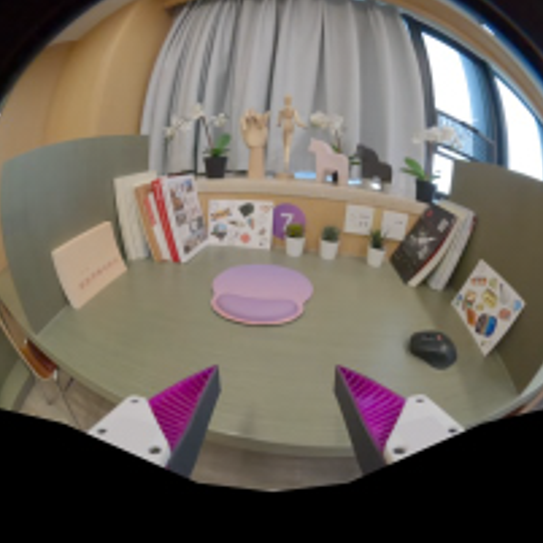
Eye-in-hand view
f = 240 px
Question: How big is the depth gap between the point at [168, 271] and the point at [449, 333]? Tell me briefly.
Answer: It's 0.210 m farther away.

Question: How big is the depth gap between the point at [290, 233] and the point at [228, 293]? Tell me briefly.
Answer: It's 0.192 m farther away.

Question: How big is the depth gap between the point at [298, 117] and the point at [128, 185]? Tell me briefly.
Answer: It's 0.139 m farther away.

Question: What's the depth of the point at [328, 198] in this frame? Tell me briefly.
Answer: Around 0.680 m.

Question: What's the distance between the point at [328, 198] and the point at [168, 271]? Tell me briefly.
Answer: About 0.506 m, straight-line.

